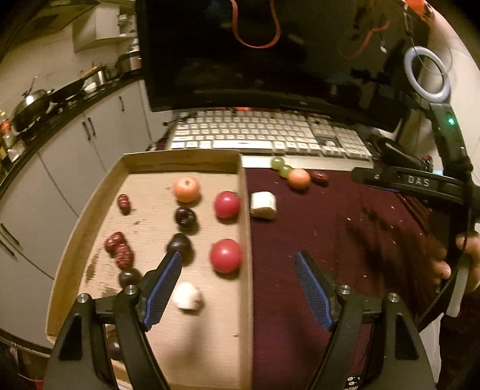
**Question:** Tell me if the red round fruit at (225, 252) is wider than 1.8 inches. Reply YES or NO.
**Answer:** NO

